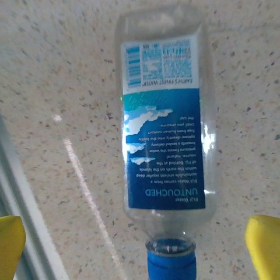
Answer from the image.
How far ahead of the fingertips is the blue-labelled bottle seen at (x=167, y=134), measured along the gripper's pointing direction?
Roughly 3.8 cm.
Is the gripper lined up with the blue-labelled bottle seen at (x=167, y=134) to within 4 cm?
yep
